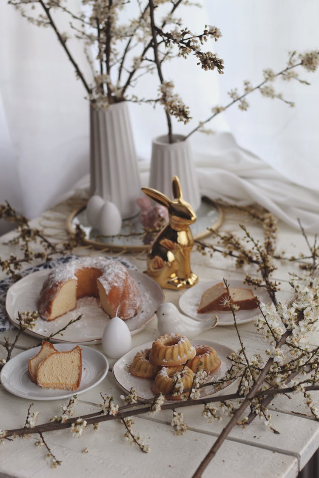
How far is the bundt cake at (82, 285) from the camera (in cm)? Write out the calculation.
Opposite edges: (37, 301), (141, 301)
True size ≈ 18.2 cm
Size in pixels = 141 − 37 = 104 px
Focal length ≈ 1110 px
Depth = focal length × true size / size in pixels = 1110 × 18.2 / 104 = 194.2 cm
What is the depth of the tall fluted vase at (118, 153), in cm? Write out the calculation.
Opposite edges: (122, 102), (123, 219)
True size ≈ 24.1 cm
Size in pixels = √((123 − 122)² + (219 − 102)²) = 117 px
Depth = focal length × true size / size in pixels = 1110 × 24.1 / 117 = 228.6 cm
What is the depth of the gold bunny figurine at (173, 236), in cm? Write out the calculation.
Opposite edges: (174, 176), (181, 290)
True size ≈ 20.7 cm
Size in pixels = √((181 − 174)² + (290 − 176)²) = 114 px
Depth = focal length × true size / size in pixels = 1110 × 20.7 / 114 = 201.6 cm
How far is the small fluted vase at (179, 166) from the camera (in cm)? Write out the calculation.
Opposite edges: (156, 137), (196, 211)
True size ≈ 17.1 cm
Size in pixels = √((196 − 156)² + (211 − 137)²) = 84 px
Depth = focal length × true size / size in pixels = 1110 × 17.1 / 84 = 226.0 cm
